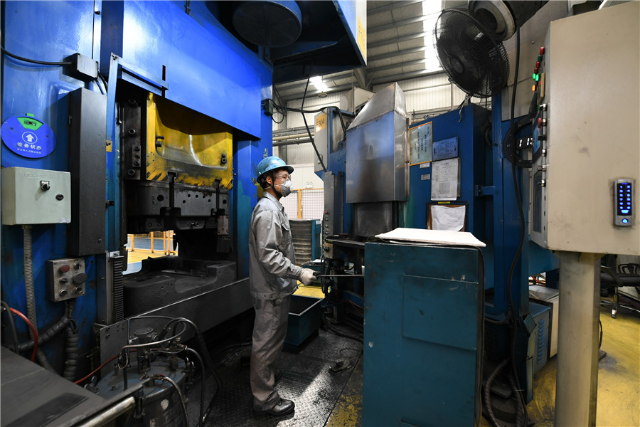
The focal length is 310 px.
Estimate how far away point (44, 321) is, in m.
1.57
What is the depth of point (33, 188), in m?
1.43
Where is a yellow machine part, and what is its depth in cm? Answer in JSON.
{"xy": [187, 145], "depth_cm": 237.3}
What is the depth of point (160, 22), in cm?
199.8
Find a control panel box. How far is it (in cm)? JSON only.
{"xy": [65, 279], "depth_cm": 158.5}
